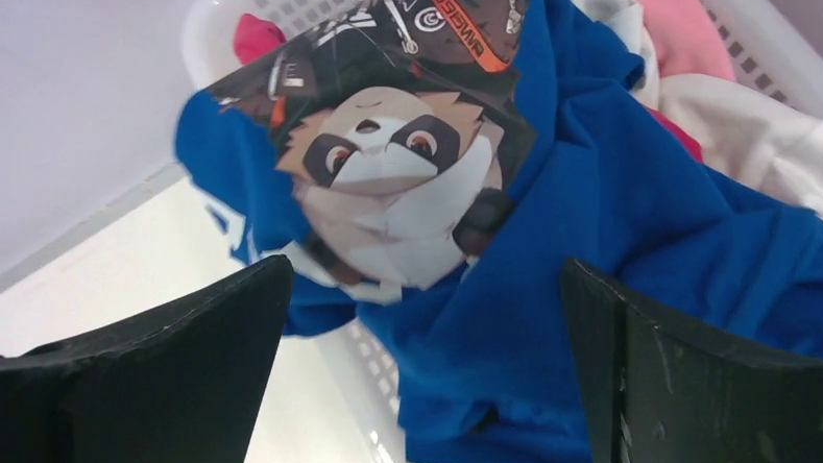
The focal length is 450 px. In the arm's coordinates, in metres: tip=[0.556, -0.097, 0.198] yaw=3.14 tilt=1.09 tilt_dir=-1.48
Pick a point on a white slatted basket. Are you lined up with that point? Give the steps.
White slatted basket: pixel (793, 61)
Where the gripper would land if lowered vertically: (425, 270)
Error right in the picture: about 0.163 m
Error up in the picture: about 0.099 m
Picture right, in the arm's axes = (cos(yaw), sin(yaw)) = (cos(3.14), sin(3.14)) = (-1.000, 0.002)
Picture up, in the arm's axes = (-sin(yaw), cos(yaw)) = (-0.002, -1.000)
Move = error right * picture right + error up * picture up = 0.163 * (-1.000, 0.002) + 0.099 * (-0.002, -1.000) = (-0.163, -0.099) m
New position = tip + move = (0.556, -0.097) + (-0.163, -0.099) = (0.393, -0.196) m
Length of the move = sqrt((-0.163)^2 + (-0.099)^2) = 0.191 m
Lined up (within 0.02 m)? 0.191 >= 0.02, so no
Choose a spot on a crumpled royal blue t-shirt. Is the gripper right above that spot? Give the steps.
Crumpled royal blue t-shirt: pixel (647, 206)
Where the gripper would land if lowered vertically: (425, 270)
Error right in the picture: about 0.085 m
Error up in the picture: about 0.026 m
Picture right, in the arm's axes = (cos(yaw), sin(yaw)) = (cos(3.14), sin(3.14)) = (-1.000, 0.002)
Picture up, in the arm's axes = (-sin(yaw), cos(yaw)) = (-0.002, -1.000)
Move = error right * picture right + error up * picture up = 0.085 * (-1.000, 0.002) + 0.026 * (-0.002, -1.000) = (-0.085, -0.026) m
New position = tip + move = (0.556, -0.097) + (-0.085, -0.026) = (0.471, -0.123) m
Length of the move = sqrt((-0.085)^2 + (-0.026)^2) = 0.089 m
Lined up (within 0.02 m)? 0.089 >= 0.02, so no
